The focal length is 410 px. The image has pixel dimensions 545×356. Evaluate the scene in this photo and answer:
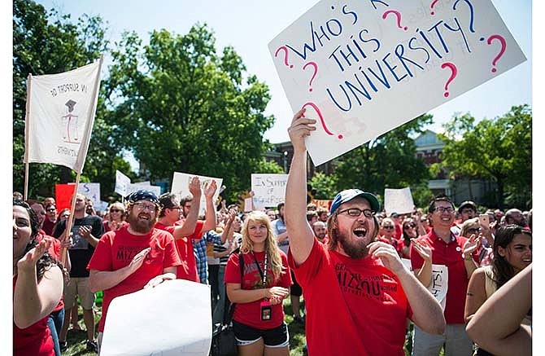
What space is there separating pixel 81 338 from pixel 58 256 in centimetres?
330

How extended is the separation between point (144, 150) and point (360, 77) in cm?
2582

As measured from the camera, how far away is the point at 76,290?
6098 mm

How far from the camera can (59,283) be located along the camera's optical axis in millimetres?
2303

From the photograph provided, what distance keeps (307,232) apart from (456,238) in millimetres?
3017

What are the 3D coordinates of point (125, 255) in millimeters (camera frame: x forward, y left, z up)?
(3438, 1232, -649)

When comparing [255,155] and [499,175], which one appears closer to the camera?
[255,155]

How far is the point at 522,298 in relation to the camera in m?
1.43

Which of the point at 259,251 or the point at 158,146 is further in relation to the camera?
the point at 158,146

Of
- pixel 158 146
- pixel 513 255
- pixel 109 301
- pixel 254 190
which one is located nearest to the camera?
pixel 513 255

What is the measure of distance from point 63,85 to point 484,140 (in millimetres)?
44480

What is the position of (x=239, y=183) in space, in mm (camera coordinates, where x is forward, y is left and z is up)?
(28281, 2275, -393)

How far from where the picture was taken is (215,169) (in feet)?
88.0

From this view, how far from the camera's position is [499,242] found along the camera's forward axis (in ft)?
9.26

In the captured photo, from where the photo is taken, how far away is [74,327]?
650 centimetres

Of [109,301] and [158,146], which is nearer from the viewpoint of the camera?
[109,301]

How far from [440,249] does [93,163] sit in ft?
84.0

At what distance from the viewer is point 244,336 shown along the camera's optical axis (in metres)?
3.98

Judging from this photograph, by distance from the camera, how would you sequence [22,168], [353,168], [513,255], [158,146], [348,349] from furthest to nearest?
[353,168] > [158,146] > [22,168] > [513,255] > [348,349]

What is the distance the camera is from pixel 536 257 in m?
1.42

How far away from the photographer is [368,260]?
7.91 feet

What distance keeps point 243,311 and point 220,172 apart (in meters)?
23.1

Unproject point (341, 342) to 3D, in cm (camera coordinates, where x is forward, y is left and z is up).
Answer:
(217, -36, -87)
